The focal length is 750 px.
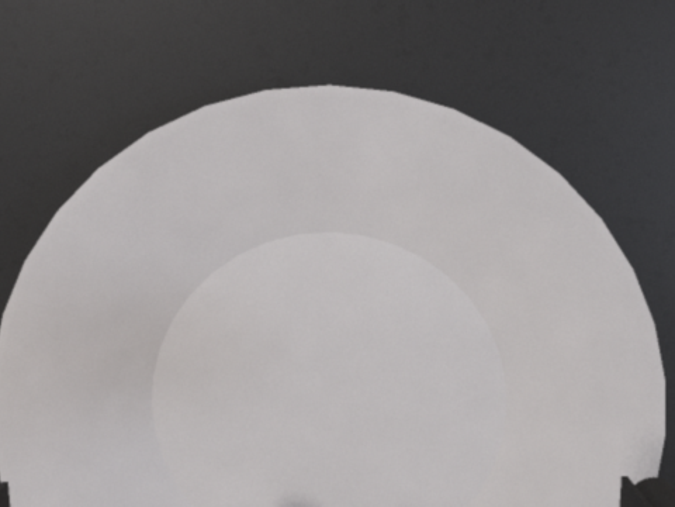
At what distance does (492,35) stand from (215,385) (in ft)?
0.425

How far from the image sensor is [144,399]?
22.7 centimetres

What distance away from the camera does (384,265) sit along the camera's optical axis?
219 mm

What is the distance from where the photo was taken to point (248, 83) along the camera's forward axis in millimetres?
214

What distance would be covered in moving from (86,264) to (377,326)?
8.4 centimetres

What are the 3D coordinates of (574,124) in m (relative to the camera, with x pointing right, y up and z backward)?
(0.068, 0.037, -0.214)

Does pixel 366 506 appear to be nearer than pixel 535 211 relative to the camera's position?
No

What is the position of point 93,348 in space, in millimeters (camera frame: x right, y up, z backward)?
(-70, -27, -217)

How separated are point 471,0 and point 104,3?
102mm

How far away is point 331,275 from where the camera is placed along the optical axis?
21.9cm

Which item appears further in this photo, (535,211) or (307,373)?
(307,373)

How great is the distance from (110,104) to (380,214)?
8.3 centimetres

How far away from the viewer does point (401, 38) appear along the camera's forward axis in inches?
8.31

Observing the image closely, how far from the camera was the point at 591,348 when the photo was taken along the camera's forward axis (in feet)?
0.691

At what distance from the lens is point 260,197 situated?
21.0 cm

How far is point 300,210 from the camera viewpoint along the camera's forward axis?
0.213 m
